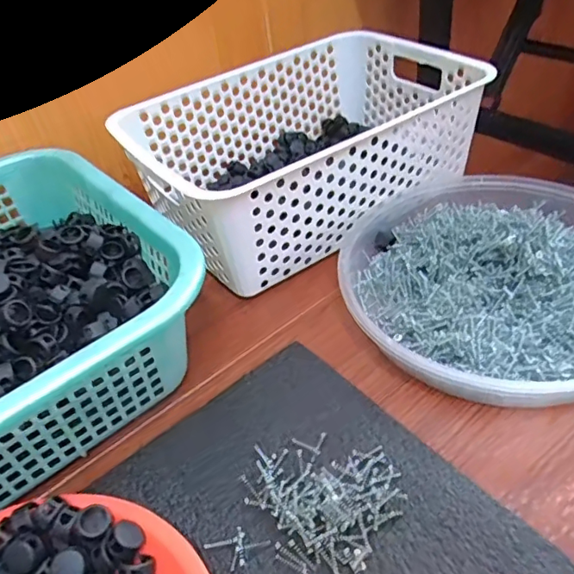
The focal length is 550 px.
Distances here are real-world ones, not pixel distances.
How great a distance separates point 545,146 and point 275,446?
1.750 ft

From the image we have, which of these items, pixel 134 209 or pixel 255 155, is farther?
pixel 255 155

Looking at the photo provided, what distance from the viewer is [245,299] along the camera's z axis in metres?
0.458

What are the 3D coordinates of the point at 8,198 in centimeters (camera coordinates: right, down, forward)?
(-25.2, -8.0, 49.3)

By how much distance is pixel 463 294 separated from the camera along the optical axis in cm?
39.8

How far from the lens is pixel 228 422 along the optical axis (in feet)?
1.174

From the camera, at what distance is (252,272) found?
0.439 meters

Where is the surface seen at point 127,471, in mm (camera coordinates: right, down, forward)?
(-100, 115, 342)

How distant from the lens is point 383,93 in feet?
1.965

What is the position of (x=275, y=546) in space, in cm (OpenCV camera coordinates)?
(-0.6, 13.9, 29.3)

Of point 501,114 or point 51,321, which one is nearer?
point 51,321

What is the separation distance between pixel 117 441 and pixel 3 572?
0.109 metres

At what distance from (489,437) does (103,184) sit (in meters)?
0.331

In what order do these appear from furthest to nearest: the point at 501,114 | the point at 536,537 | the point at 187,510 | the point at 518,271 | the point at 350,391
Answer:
the point at 501,114
the point at 518,271
the point at 350,391
the point at 187,510
the point at 536,537

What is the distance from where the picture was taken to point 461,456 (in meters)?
0.328

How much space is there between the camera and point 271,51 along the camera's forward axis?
64.1cm

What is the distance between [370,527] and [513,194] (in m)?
0.318

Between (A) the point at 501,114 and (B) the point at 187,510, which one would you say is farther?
(A) the point at 501,114

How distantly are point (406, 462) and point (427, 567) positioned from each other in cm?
5.9

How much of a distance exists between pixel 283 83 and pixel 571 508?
0.468 metres

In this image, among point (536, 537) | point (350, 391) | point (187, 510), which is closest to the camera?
point (536, 537)

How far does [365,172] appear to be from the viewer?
443 mm

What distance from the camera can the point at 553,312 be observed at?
0.386m
